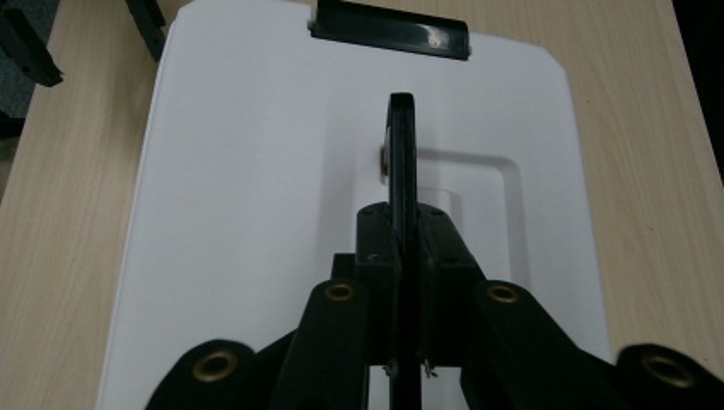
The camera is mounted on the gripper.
From where this photo was taken, how far away is the spot at pixel (547, 205)? (in m) Reply in plain English.
Around 0.160 meters.

Relative to the spot at pixel (270, 226), how far back does the spot at pixel (620, 257) sit? (in m) Reply in plain English.
I'd say 0.194 meters.

Estimate the true distance between the spot at pixel (620, 257) and the spot at pixel (205, 199). (in m) Reply in plain English.
Roughly 0.343 meters in a straight line.

Work out how far the spot at pixel (270, 226) is from the spot at pixel (547, 205). (in m) Reply in plain English.
Straight line: 0.117 meters.

Tell me the distance from the viewpoint to the spot at pixel (629, 135). (in m) Reply in plain English.
Somewhere near 0.354 meters.

distance from camera to the spot at pixel (205, 199)? (in m) Reply in plain English.
Approximately 0.122 meters.

Please report the distance between the lens and the spot at pixel (239, 86). (in m) Reply in plain English.
Depth: 0.141 meters.

Let me know the depth of the spot at pixel (530, 308). (in m) Reply in plain English.
0.066 meters from the camera.

